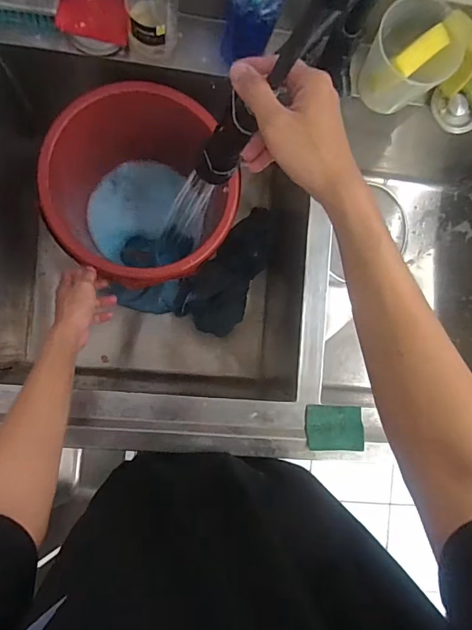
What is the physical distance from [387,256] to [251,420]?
1.286ft

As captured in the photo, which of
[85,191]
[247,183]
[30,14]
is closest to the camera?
[30,14]

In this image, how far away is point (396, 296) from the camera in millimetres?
359

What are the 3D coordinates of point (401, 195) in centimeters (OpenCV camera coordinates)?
(40.1, -28.9, 110.2)

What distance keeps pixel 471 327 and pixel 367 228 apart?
2.640 feet

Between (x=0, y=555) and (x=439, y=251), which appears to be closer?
(x=0, y=555)

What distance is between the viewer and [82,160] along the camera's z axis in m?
0.820

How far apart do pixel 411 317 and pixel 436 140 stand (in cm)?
83.8

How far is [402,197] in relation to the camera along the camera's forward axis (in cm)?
109.9

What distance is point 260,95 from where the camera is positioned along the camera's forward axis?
363mm

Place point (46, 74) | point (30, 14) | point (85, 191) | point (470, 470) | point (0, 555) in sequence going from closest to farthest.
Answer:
point (470, 470) < point (0, 555) < point (30, 14) < point (46, 74) < point (85, 191)

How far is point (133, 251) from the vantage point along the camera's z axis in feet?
3.047

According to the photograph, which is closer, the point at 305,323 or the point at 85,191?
the point at 305,323

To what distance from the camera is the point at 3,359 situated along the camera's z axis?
0.801 meters

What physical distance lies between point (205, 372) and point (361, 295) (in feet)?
2.138

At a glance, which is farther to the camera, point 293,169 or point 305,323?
point 305,323

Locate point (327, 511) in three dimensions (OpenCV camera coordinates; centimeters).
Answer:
(9.6, 20.8, 47.0)

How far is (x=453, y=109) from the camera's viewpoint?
2.452 ft

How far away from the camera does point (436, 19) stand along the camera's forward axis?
25.48 inches

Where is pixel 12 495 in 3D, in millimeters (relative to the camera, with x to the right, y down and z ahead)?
(-210, 170, 414)

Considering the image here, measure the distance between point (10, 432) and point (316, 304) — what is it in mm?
460

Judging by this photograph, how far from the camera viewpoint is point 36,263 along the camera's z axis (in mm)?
927

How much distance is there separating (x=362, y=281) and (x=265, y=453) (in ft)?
1.254
